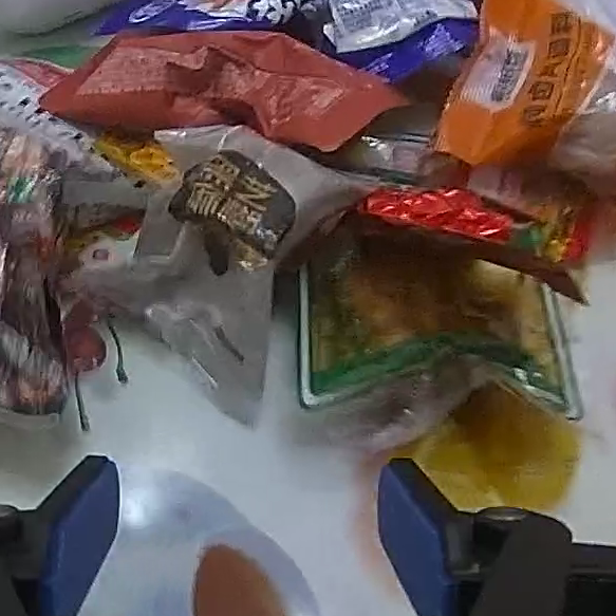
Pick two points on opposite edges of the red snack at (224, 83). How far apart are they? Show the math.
Real span ≈ 12.9 cm
Endpoints: (79, 68), (405, 103)
Apparent span = √((405 − 79)² + (103 − 68)²) = 328 px
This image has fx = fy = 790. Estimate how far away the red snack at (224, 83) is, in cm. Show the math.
Distance from the camera = focal length × real span ÷ apparent span = 790 × 12.9 ÷ 328 = 31.1 cm
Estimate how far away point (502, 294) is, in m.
0.27
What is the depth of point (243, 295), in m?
0.24
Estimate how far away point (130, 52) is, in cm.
30.0
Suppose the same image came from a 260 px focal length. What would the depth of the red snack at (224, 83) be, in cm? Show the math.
Distance from the camera = focal length × real span ÷ apparent span = 260 × 12.9 ÷ 328 = 10.2 cm
